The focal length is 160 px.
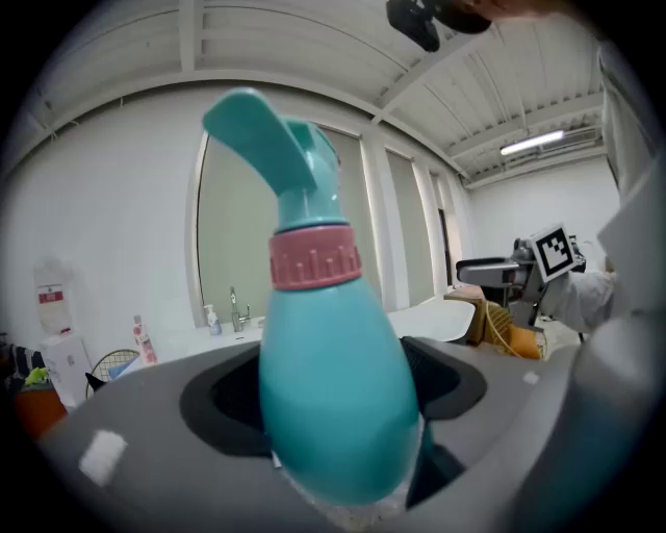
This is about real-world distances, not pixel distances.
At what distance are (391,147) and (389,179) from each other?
2.389ft

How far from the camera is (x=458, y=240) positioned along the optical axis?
2.29 meters

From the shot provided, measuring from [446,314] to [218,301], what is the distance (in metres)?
1.74

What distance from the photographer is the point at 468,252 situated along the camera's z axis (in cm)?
246.5

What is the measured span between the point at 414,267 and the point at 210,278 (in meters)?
2.08

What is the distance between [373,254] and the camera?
61.10 inches

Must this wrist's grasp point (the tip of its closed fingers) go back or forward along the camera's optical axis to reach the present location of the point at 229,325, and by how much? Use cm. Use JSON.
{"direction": "forward", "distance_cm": 69.9}

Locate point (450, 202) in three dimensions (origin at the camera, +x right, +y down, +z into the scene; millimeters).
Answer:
(2056, -1115, 2314)

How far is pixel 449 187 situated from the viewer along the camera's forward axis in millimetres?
2279

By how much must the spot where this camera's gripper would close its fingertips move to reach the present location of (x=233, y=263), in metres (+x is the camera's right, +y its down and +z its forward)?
(-0.684, -0.061, 0.842)

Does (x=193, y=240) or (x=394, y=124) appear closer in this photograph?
(x=193, y=240)

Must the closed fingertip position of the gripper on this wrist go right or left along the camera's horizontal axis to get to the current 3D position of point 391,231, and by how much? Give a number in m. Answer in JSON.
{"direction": "right", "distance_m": 0.552}

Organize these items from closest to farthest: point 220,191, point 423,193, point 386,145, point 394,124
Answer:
point 220,191, point 394,124, point 386,145, point 423,193

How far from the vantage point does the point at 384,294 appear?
155.4cm

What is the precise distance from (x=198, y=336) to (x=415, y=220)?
8.022ft

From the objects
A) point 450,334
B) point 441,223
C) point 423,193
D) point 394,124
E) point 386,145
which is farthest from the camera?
point 441,223

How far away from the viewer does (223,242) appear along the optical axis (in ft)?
3.04

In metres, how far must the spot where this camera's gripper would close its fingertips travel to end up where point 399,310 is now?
1.50

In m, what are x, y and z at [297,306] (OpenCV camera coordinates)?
(-0.014, 0.015, 0.055)

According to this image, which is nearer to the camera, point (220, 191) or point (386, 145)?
point (220, 191)

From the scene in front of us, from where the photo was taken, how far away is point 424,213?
2053mm

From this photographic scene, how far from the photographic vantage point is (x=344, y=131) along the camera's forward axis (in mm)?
1442

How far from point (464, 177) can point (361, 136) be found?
9.506ft

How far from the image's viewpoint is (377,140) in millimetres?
1482

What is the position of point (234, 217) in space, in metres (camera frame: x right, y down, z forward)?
(-0.695, -0.336, 0.965)

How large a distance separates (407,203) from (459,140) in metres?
1.74

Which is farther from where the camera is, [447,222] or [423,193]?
[447,222]
